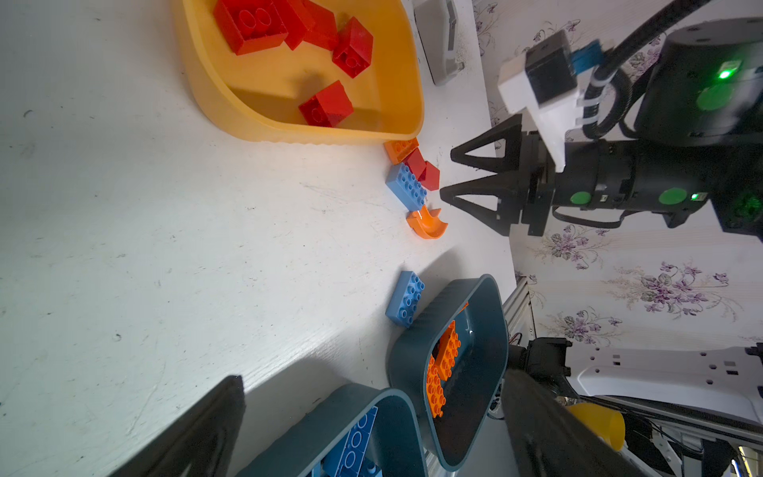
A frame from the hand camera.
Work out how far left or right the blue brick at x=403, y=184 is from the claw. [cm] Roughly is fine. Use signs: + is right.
4
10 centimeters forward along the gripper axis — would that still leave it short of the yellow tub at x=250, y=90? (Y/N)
Y
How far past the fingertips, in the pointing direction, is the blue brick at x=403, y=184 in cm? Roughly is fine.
29
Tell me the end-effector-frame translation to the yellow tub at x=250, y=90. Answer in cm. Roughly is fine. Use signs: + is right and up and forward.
(-11, 9, 21)
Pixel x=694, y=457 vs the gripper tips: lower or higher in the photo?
lower
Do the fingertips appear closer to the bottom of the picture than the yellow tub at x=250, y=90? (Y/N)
Y
